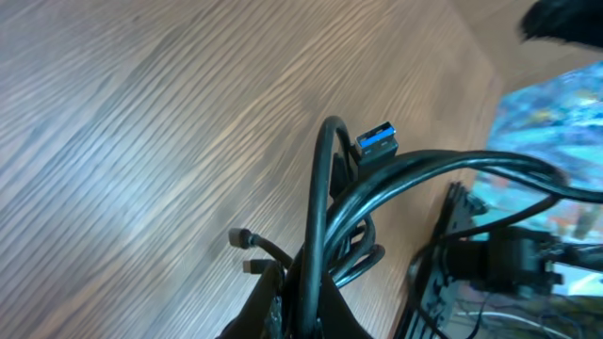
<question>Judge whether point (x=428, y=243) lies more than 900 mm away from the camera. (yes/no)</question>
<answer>no</answer>
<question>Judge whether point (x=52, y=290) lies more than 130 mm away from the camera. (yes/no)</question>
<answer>yes</answer>
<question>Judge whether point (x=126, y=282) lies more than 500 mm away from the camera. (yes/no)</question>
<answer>no</answer>
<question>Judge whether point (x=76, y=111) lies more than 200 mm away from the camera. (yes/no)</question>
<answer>yes</answer>
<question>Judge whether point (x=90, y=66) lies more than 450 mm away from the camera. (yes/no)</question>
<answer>no</answer>
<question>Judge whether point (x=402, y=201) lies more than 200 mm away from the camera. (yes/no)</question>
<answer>yes</answer>
